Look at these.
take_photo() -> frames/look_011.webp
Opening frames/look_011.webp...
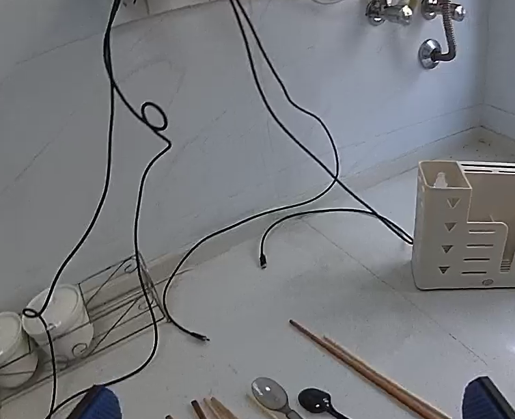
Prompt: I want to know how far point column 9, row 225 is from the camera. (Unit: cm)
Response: 52.5 centimetres.

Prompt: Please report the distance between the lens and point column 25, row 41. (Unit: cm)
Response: 44.2 centimetres.

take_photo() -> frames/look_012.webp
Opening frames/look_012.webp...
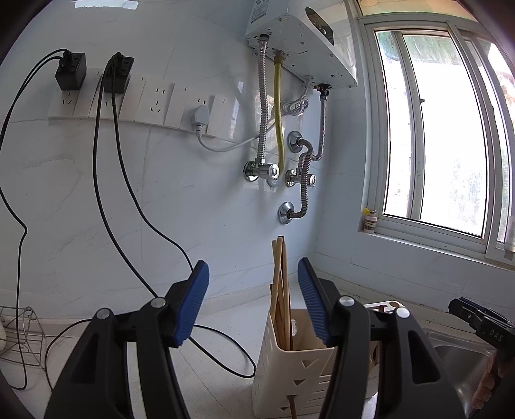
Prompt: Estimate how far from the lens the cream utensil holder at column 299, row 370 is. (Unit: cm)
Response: 15.1 centimetres.

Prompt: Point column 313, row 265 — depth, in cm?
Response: 73.3 centimetres.

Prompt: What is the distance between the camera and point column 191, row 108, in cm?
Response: 31.8 centimetres.

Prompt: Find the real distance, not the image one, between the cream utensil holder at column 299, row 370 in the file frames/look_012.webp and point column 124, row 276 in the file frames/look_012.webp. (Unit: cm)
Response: 32.7 centimetres.

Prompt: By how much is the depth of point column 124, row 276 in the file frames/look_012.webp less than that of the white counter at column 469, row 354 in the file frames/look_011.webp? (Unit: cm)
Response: 15.0 centimetres.

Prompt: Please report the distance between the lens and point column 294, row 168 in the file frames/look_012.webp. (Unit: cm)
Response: 54.7 centimetres.

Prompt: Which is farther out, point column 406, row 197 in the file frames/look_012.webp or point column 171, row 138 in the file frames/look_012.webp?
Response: Point column 406, row 197 in the file frames/look_012.webp.

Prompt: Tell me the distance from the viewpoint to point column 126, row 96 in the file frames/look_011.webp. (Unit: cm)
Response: 54.3 centimetres.

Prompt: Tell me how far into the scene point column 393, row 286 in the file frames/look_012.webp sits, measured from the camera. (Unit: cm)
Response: 49.7 centimetres.

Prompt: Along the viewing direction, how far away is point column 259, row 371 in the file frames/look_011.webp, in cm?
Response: 49.3 centimetres.

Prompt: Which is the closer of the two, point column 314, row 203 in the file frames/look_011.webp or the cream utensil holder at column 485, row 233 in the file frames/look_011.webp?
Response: The cream utensil holder at column 485, row 233 in the file frames/look_011.webp.

